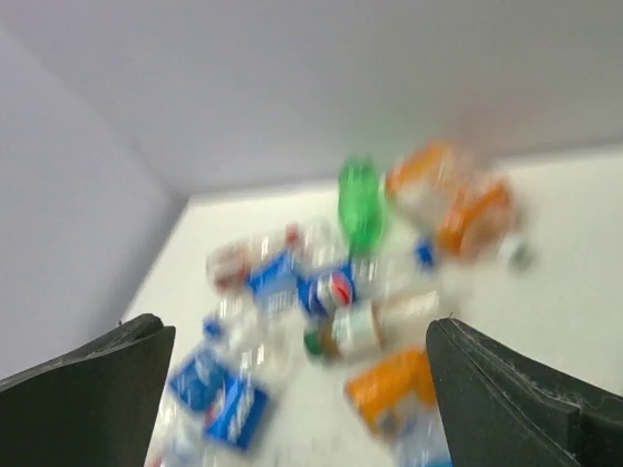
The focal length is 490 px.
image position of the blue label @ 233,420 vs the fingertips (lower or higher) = lower
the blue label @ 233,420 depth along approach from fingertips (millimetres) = 135
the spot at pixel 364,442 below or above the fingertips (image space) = below
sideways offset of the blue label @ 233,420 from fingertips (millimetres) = left by 80
